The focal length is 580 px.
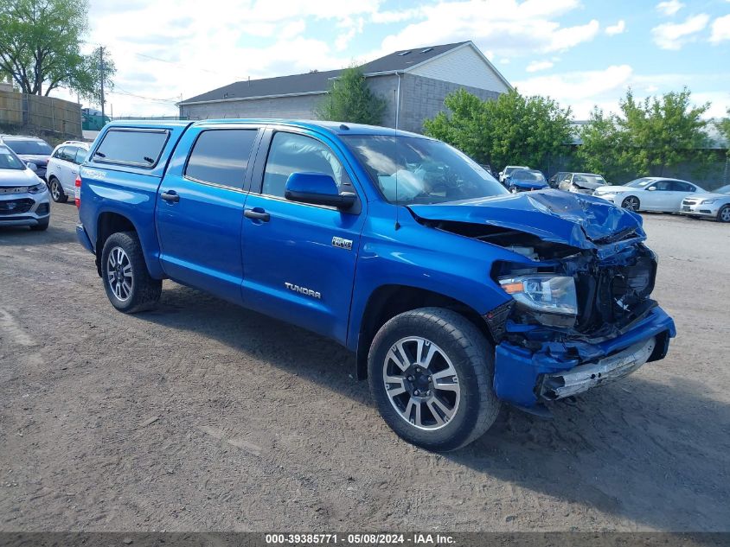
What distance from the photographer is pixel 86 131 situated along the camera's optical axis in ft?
172

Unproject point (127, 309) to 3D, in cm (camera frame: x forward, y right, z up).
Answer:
(603, -247, -38)

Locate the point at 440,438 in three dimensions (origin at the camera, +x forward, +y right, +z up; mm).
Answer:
(3455, 452, -986)

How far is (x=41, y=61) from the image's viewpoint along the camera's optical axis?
50292 mm

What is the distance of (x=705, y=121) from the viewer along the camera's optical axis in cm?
2925

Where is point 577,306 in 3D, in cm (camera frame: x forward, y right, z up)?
(333, 122, -19)

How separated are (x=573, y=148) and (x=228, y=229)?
3182 centimetres

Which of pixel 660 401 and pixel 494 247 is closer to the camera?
pixel 494 247

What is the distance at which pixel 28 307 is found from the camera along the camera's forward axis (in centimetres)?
619

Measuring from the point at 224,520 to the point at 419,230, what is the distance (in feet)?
6.40

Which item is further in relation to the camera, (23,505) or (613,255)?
(613,255)

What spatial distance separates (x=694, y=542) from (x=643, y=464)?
713 millimetres

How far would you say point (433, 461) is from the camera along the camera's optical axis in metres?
3.49

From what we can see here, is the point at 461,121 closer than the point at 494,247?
No

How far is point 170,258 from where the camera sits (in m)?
5.40

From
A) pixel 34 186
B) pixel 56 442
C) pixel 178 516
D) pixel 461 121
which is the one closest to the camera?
pixel 178 516

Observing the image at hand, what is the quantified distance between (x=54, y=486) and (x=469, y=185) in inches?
135

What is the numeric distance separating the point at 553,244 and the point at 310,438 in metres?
1.93

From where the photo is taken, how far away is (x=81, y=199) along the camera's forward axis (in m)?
6.48

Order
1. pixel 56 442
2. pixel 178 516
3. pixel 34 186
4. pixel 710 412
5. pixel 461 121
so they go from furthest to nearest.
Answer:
pixel 461 121 → pixel 34 186 → pixel 710 412 → pixel 56 442 → pixel 178 516

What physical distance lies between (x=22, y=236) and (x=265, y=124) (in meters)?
8.01

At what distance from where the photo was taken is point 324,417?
3982 mm

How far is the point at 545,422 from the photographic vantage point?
4.02 m
